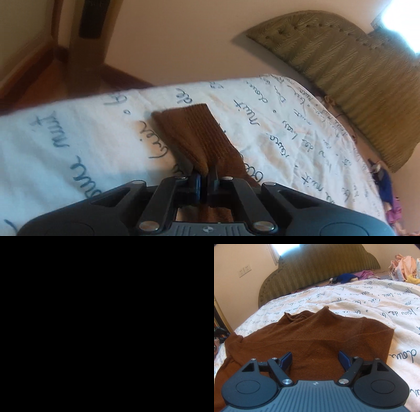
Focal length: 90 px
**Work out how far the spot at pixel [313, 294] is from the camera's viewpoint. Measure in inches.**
15.8 inches, roughly.

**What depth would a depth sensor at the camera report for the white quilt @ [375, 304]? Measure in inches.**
8.4 inches or so.

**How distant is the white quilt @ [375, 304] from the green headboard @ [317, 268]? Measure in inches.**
40.5 inches or so.

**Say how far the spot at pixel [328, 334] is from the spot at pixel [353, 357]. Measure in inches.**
Just about 3.9 inches.

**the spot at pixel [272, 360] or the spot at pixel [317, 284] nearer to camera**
the spot at pixel [272, 360]

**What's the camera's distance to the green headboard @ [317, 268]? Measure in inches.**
It's about 38.8 inches away.

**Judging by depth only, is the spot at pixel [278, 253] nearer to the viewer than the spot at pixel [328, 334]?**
nope

